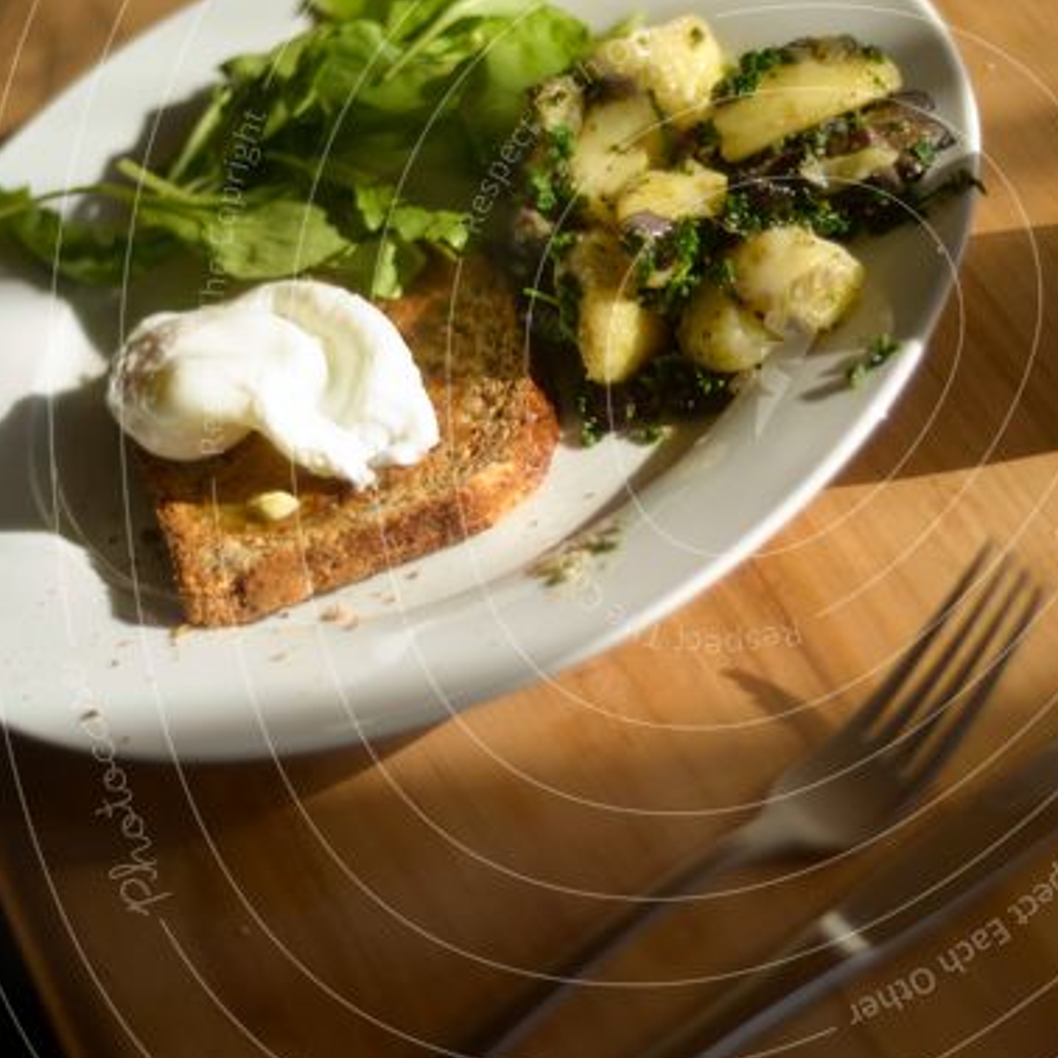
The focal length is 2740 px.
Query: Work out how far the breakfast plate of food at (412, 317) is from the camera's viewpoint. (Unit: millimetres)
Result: 620 mm
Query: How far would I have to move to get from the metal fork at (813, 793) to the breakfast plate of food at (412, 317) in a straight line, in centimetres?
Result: 15.1 cm
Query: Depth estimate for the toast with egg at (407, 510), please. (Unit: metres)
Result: 0.585 m
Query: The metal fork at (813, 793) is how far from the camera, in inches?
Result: 21.6 in
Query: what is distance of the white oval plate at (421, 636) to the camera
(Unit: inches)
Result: 22.1 in
